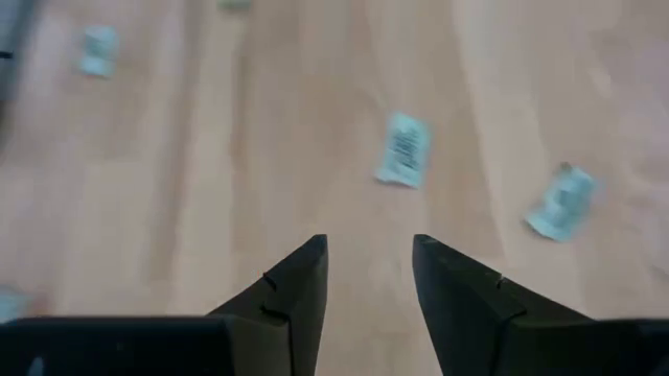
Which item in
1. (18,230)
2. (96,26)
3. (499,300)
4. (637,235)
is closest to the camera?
(499,300)

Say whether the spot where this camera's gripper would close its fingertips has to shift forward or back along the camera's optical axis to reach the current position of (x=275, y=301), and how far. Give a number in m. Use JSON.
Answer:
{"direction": "back", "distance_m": 0.046}

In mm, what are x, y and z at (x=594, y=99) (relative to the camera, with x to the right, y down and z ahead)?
(199, -70, 259)

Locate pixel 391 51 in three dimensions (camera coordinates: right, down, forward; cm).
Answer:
(4.6, -11.8, 28.9)

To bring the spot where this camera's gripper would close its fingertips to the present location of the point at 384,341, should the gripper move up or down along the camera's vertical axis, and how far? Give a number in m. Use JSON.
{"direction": "down", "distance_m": 0.080}

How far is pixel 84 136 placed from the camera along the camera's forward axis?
0.29 m

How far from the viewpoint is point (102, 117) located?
0.29 meters

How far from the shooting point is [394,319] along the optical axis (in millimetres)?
223

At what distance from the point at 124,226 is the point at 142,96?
0.382 feet

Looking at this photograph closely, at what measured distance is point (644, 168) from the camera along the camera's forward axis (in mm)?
240

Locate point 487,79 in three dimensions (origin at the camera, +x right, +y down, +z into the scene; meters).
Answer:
(0.122, -0.089, 0.273)

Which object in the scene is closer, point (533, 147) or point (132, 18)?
point (533, 147)

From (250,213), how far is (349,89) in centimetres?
12.9

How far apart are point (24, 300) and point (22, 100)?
182 mm

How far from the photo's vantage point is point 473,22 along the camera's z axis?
29.1cm

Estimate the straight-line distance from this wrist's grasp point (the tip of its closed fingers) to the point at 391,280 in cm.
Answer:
13.2

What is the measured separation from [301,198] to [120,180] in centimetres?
15.1

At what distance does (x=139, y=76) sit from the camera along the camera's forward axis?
0.996ft

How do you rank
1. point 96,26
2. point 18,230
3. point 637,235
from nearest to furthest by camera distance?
1. point 637,235
2. point 18,230
3. point 96,26

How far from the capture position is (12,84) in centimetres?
31.3

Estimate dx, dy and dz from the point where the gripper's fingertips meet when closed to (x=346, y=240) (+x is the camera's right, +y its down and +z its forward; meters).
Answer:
(-0.004, 0.018, 0.133)

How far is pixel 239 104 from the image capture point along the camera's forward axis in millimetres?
285

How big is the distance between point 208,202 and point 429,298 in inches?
8.28

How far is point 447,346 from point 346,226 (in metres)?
0.17

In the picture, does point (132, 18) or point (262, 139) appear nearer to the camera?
point (262, 139)

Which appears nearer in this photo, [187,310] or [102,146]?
[187,310]

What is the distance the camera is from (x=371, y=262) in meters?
0.24
